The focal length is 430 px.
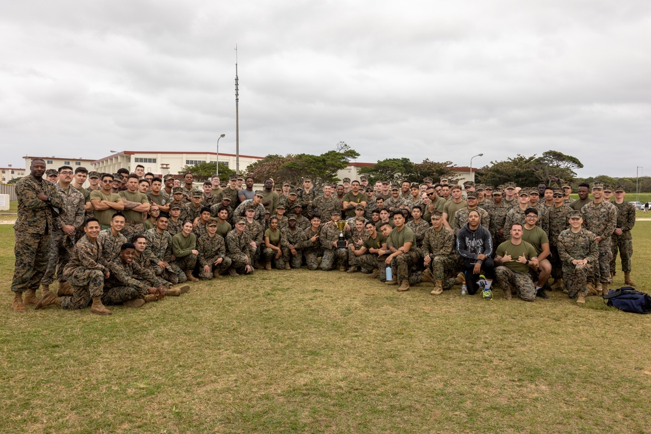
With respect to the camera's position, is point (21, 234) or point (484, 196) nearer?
point (21, 234)

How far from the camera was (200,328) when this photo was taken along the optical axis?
5.52 m

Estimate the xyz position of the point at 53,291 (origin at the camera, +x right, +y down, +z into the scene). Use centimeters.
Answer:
(-402, 111, 634)

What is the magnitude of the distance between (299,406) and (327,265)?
6589mm

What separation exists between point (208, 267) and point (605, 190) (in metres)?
8.05

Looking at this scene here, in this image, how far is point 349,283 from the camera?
8.59 metres

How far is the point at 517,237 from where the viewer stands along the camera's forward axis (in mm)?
7629

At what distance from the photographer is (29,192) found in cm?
607

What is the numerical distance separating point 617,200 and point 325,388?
24.9 feet

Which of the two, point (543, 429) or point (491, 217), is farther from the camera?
point (491, 217)

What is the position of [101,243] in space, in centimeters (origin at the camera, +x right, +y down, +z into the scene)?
(-334, 40, 640)

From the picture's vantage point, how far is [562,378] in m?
4.13

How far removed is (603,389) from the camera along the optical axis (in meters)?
3.89

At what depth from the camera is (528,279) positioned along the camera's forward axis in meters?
7.34

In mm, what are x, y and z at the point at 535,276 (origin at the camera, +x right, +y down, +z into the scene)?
(3841, 1096, 7844)

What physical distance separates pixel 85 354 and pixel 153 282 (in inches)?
98.6

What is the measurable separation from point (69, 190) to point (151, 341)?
11.6ft

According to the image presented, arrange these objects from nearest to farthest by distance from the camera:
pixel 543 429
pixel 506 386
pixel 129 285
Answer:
pixel 543 429 → pixel 506 386 → pixel 129 285

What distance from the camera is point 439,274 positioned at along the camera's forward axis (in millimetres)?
7820

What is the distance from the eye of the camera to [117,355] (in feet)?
15.0

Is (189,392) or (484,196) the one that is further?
(484,196)

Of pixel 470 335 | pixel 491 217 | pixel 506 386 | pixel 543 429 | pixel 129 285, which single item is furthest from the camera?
pixel 491 217

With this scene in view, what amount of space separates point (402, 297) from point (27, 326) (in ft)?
18.1
